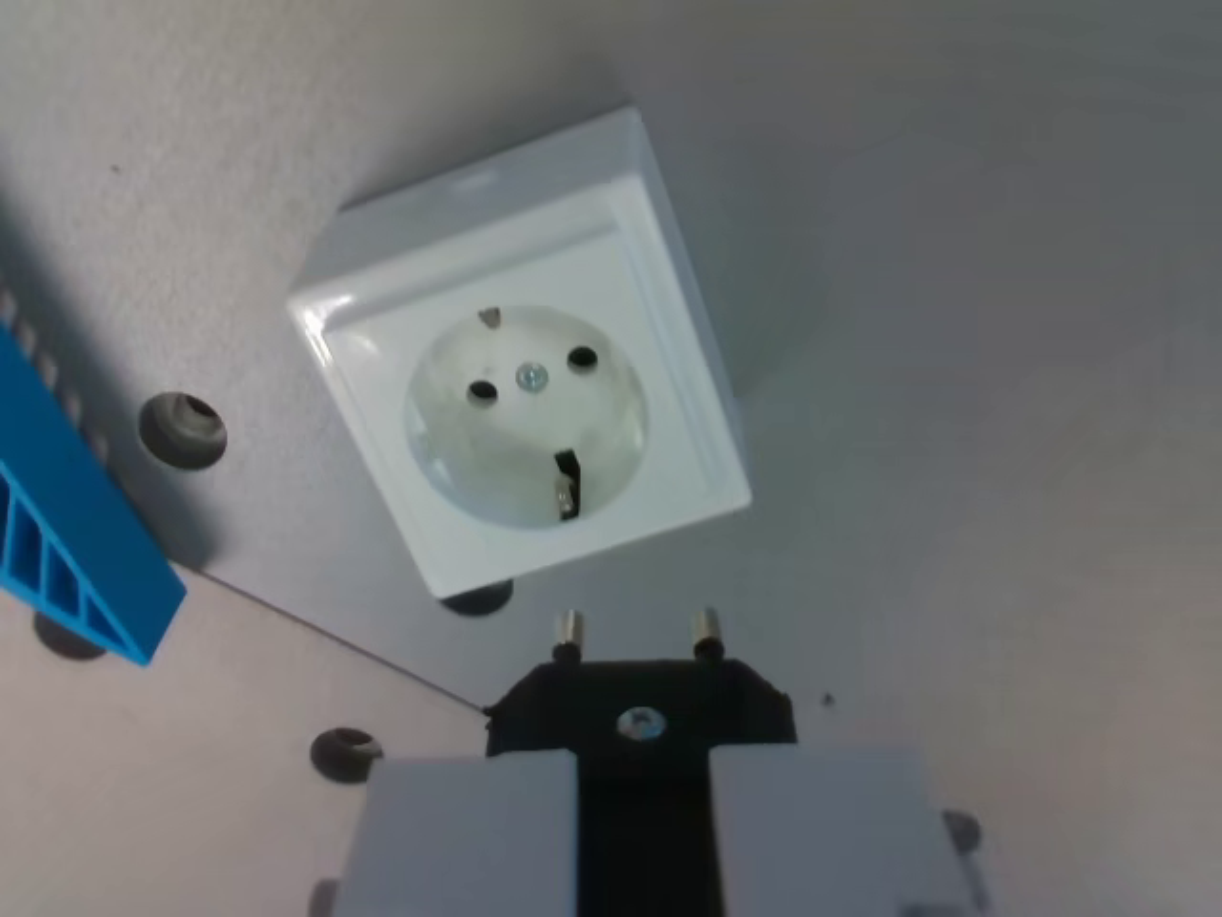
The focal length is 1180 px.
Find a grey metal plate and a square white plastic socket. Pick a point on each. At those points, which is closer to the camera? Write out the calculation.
Grey metal plate: pixel (948, 205), depth: about 22.4 cm
Square white plastic socket: pixel (503, 319), depth: about 19.6 cm
Comparison: 19.6 < 22.4
Answer: square white plastic socket
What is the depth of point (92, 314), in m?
0.235
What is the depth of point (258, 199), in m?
0.224
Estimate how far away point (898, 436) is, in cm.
24.6
